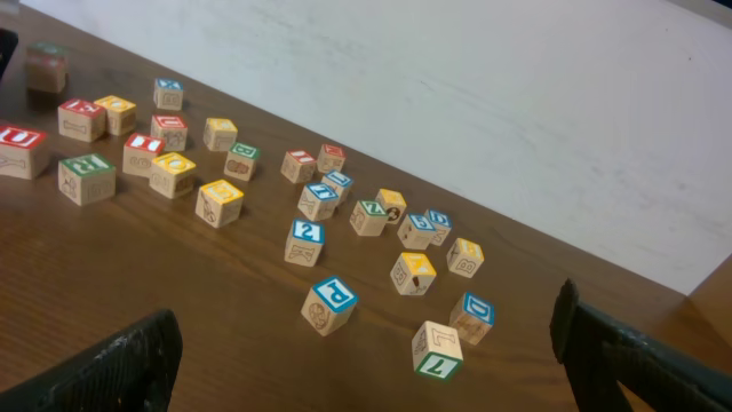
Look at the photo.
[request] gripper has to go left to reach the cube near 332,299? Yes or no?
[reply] yes
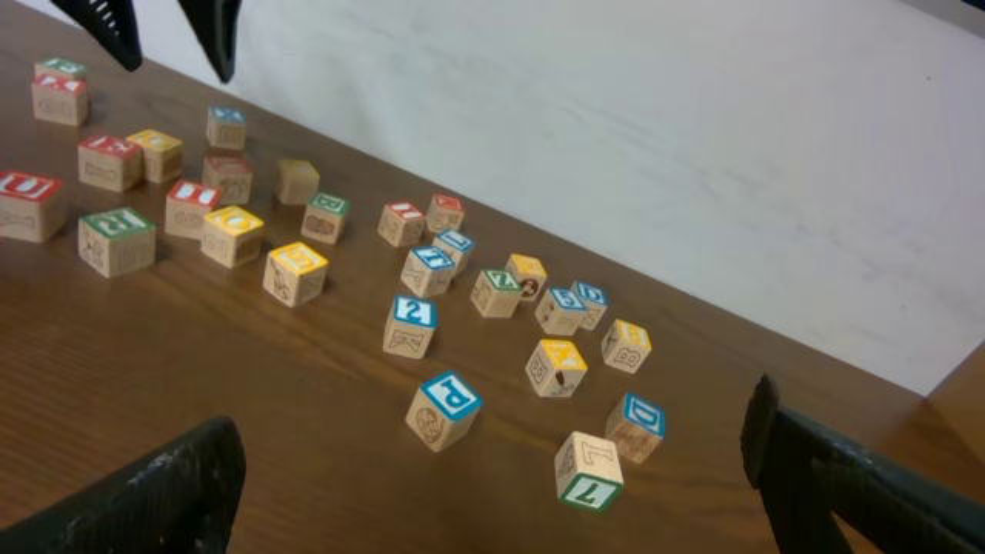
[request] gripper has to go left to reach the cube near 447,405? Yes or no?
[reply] yes
